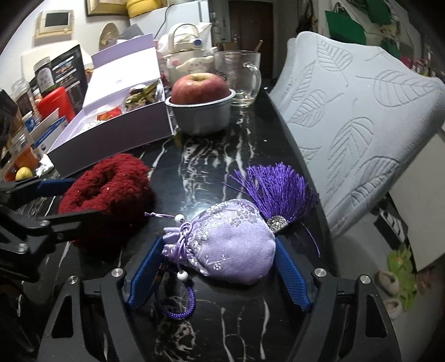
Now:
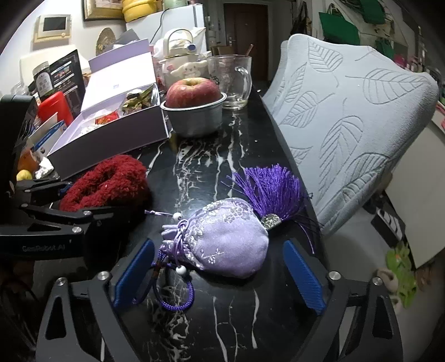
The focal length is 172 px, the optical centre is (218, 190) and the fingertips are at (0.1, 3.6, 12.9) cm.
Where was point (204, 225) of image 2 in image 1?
[209, 229]
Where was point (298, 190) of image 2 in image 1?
[304, 190]
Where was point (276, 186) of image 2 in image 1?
[281, 186]
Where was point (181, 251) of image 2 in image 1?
[183, 256]
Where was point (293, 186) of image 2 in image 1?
[298, 185]
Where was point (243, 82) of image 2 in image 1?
[252, 79]
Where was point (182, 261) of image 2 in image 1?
[185, 266]
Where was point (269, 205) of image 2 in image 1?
[275, 207]
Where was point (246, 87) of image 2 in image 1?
[255, 83]
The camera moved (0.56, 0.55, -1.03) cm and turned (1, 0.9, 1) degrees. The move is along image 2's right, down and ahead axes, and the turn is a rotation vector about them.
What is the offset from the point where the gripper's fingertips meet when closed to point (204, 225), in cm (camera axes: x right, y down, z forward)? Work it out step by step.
Same point in image 1: (209, 229)
Lens distortion: small
Corrected for the turn = (209, 229) rotated by (-1, -0.9, -1) degrees = (207, 232)
Shift in y = 232 − 225 = 7 px, too small to triangulate
Depth by eye ≈ 11.3 cm
Right of the camera = (x − centre x) × depth / focal length = (204 − 218) × 11.3 / 172 = -0.9 cm
Down from the camera = (y − centre y) × depth / focal length = (225 − 190) × 11.3 / 172 = 2.3 cm
From the fingertips = (right, down, depth) − fingertips = (-0.9, 2.3, 11.3) − (0.1, 3.6, 12.9) = (-1.0, -1.3, -1.6) cm
If I closed now, would that point be between the fingertips? maybe
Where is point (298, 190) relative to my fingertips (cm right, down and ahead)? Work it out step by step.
Same point in image 1: (304, 190)
Lens distortion: too large to triangulate
Depth by eye ≈ 15.6 cm
Right of the camera ≈ 7.9 cm
Down from the camera ≈ 0.0 cm
From the fingertips = (right, down, depth) − fingertips = (7.9, 0.0, 15.6) − (0.1, 3.6, 12.9) = (7.8, -3.6, 2.7) cm
If I closed now, would that point be between the fingertips? no
